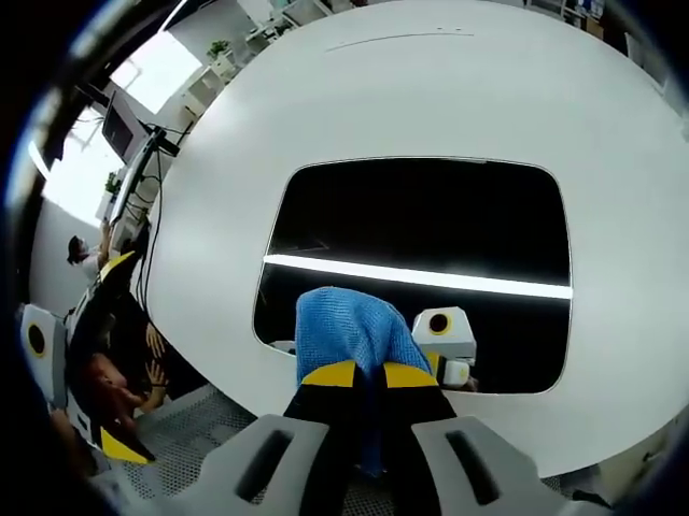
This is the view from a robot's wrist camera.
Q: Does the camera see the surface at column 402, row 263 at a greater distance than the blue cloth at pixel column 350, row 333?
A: Yes
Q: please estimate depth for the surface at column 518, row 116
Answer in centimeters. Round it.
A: Close to 14cm.
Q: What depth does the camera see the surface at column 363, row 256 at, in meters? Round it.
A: Looks like 0.15m.
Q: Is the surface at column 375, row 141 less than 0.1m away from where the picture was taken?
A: No
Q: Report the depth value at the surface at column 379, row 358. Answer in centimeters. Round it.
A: Its depth is about 10cm.
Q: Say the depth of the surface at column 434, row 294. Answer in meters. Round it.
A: Around 0.13m.
